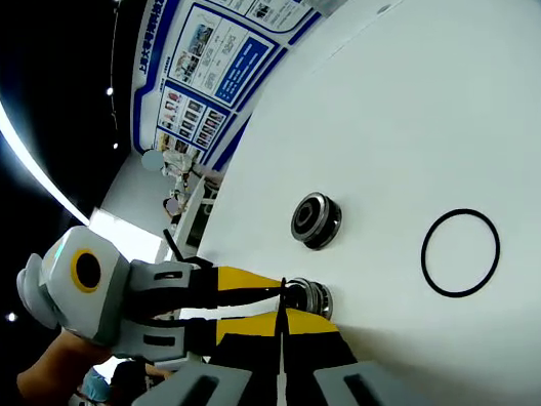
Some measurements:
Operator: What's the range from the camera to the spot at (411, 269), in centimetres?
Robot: 9.3 centimetres from the camera.
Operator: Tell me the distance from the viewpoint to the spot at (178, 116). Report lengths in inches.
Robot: Approximately 116.0 inches.
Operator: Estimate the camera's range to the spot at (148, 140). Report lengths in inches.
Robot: 140.2 inches or so.
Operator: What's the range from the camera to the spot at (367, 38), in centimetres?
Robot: Around 25.8 centimetres.
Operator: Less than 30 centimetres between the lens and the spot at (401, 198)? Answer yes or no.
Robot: yes
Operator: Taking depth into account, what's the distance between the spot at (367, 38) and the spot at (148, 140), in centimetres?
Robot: The distance is about 424.5 centimetres.
